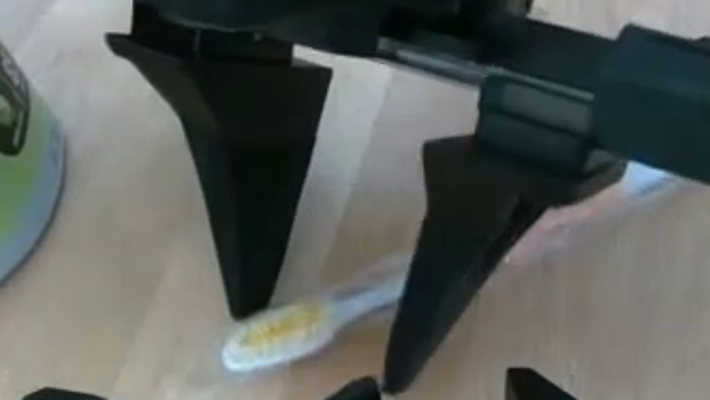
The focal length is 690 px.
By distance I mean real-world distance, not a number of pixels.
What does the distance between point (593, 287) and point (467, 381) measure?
48 millimetres

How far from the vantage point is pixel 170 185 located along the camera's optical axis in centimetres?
23.9

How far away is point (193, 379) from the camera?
199 millimetres

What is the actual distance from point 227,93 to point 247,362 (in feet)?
0.24

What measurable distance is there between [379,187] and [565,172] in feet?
0.33

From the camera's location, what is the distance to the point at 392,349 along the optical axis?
6.80 inches

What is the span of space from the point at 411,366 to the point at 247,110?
0.251ft

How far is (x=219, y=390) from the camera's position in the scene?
196 mm

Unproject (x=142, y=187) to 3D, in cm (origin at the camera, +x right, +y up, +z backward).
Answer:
(-7.0, 0.4, -24.0)

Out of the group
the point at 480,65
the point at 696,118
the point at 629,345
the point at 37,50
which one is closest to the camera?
the point at 696,118

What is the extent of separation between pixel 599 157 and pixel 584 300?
2.99 inches

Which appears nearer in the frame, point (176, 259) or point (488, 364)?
point (488, 364)

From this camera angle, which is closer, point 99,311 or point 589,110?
point 589,110

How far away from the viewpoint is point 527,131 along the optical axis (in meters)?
0.14

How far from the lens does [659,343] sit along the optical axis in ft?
0.61

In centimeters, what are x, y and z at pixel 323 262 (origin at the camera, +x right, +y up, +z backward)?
(-0.9, -1.9, -21.5)

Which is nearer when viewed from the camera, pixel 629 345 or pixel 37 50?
pixel 629 345

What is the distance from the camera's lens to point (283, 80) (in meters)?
0.19

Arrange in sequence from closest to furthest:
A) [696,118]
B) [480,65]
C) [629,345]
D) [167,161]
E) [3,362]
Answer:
[696,118] < [480,65] < [629,345] < [3,362] < [167,161]

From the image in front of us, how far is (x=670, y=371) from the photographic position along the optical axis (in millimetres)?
182

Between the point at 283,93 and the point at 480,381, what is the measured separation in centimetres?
9.4

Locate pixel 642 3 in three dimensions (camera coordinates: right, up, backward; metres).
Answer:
(0.111, 0.075, -0.263)

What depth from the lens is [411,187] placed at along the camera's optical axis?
22.7cm
